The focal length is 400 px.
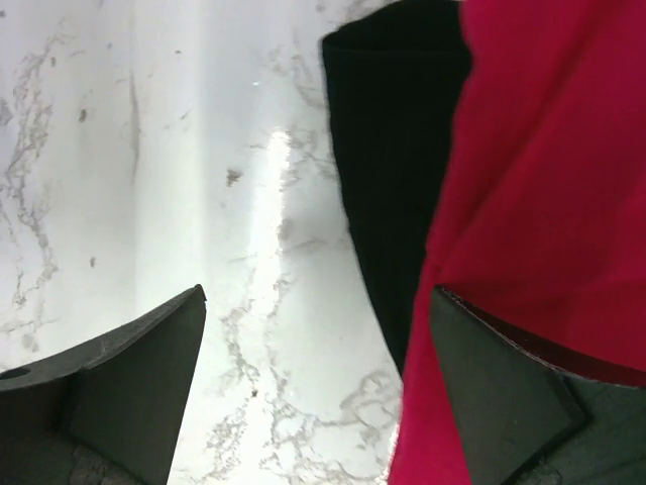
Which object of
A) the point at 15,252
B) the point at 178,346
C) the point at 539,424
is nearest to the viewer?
the point at 539,424

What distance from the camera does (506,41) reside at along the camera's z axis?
12.9 centimetres

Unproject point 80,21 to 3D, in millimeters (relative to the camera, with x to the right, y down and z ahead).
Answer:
(-112, -103, 181)

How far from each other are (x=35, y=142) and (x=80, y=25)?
0.218 ft

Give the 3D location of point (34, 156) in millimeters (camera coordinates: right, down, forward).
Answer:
(-153, -47, 209)

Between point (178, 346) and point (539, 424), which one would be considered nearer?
point (539, 424)

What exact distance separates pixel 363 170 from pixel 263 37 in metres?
0.069

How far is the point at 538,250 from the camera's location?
136 mm

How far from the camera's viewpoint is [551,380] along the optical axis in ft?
0.234

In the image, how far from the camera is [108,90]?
0.188 m

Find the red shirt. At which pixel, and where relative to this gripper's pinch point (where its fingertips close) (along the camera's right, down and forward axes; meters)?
[545,182], offset (0.077, -0.041, -0.017)

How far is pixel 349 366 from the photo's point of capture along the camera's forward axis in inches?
7.85

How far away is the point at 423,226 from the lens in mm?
167

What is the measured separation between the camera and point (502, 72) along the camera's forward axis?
131 mm

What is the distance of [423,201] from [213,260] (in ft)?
0.351

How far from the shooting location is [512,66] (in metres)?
0.130

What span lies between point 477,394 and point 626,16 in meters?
0.122

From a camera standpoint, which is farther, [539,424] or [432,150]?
[432,150]
